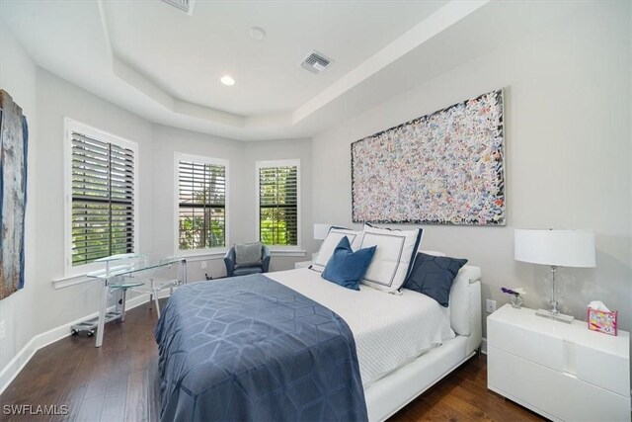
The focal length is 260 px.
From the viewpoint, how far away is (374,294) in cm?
197

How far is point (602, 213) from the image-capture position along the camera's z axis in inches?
65.9

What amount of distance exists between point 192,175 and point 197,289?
2717 mm

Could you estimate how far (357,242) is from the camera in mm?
2574

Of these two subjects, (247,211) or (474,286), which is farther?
(247,211)

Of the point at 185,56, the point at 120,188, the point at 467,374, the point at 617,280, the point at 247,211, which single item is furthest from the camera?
the point at 247,211

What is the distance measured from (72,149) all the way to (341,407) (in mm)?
3421

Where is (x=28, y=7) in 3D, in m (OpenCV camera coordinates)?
(-1.88, -1.33, 1.70)

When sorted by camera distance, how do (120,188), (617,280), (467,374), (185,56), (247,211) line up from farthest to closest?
(247,211) → (120,188) → (185,56) → (467,374) → (617,280)

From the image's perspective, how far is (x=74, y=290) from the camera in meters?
2.72

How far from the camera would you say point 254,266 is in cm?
394

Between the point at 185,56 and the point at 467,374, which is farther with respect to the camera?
the point at 185,56

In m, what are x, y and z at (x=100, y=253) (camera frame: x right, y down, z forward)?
(-2.49, 0.49, 2.99)

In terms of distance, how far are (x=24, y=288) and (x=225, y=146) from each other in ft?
10.1

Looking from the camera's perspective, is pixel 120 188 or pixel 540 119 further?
pixel 120 188

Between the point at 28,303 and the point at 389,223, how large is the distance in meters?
3.52

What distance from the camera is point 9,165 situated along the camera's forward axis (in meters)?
1.82

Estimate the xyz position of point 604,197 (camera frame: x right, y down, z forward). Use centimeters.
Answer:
(186, -9, 167)

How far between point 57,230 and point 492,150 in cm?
409

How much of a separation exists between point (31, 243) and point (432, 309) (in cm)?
341

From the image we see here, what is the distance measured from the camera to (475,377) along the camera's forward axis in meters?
1.89

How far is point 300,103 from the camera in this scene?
141 inches

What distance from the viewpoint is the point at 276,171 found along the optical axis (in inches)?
183
